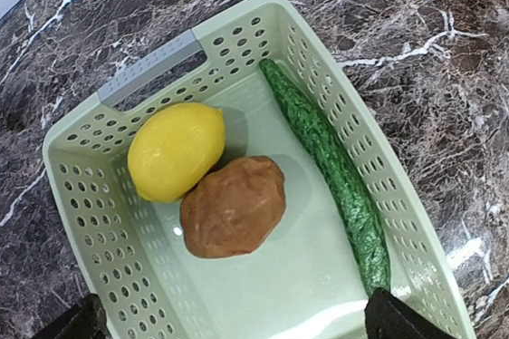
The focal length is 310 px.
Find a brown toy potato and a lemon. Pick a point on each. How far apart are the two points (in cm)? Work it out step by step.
Brown toy potato: pixel (235, 205), depth ≈ 19.5 cm
Lemon: pixel (179, 142), depth ≈ 21.7 cm
Offset in the image plane ≈ 5.6 cm
Depth offset = 21.7 - 19.5 = 2.2 cm
Distance = sqrt(offset in the image plane^2 + depth offset^2) = sqrt(5.6^2 + 2.2^2) = 6.0 cm
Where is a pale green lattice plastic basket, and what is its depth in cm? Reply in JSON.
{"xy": [284, 303], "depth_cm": 22.9}
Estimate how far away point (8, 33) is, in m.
0.37
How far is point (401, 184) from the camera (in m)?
0.15
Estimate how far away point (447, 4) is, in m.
0.24
